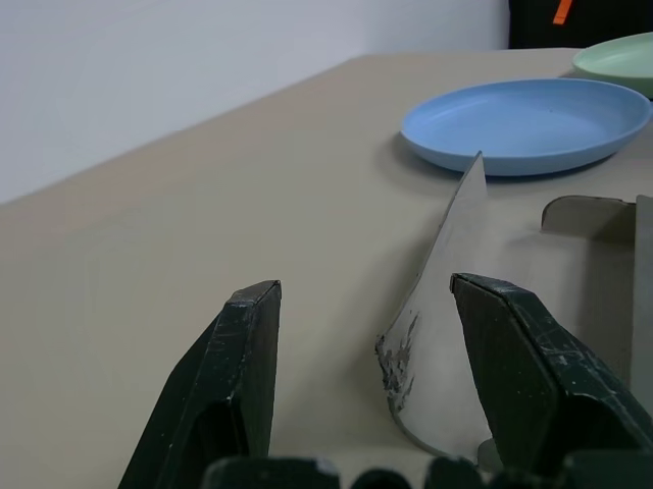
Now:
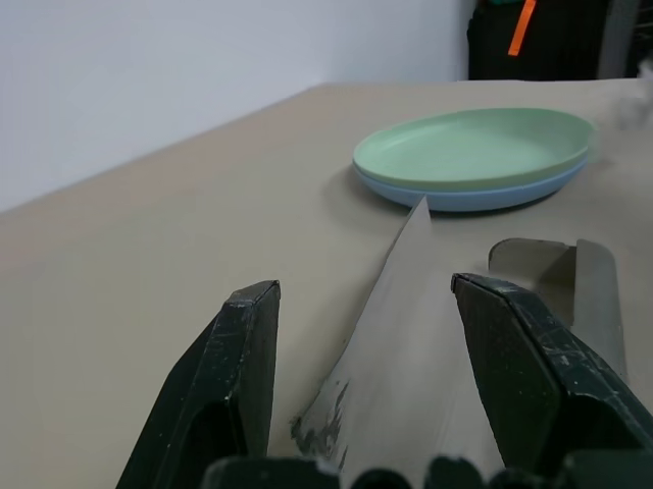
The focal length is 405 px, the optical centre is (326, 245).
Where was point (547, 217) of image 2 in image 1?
[603, 180]
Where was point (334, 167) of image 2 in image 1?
[379, 135]
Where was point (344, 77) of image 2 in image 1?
[382, 49]
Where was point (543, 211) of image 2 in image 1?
[599, 174]
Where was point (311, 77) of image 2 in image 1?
[349, 49]
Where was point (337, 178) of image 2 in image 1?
[383, 146]
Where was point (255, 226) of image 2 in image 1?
[306, 190]
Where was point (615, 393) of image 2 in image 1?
on the gripper
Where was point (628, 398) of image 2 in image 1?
on the gripper
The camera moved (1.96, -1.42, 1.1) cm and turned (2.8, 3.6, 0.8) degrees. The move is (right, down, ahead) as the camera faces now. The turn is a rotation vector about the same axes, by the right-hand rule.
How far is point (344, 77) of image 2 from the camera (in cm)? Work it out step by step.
Match in image 1: (382, 49)
Lens distortion: small
Without the rotation = (382, 49) rotated by (-2.8, -3.6, -0.8) degrees = (353, 73)
Shift in x = 353 - 344 = 9 px, too small to triangulate
Estimated depth ≈ 85.1 cm
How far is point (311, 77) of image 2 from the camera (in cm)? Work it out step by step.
Match in image 1: (349, 49)
Lens distortion: small
Without the rotation = (349, 49) rotated by (-2.8, -3.6, -0.8) degrees = (321, 73)
Shift in x = 321 - 311 = 10 px
Pixels from centre = 321 - 326 = -5 px
Depth = (focal length · move right - pixels from centre · move ahead) / shift = (405 · 1.96 - (-5) · 1.1) / 10 = (793.8 - (-5.5)) / 10 = 799.3 / 10 = 79.9 cm
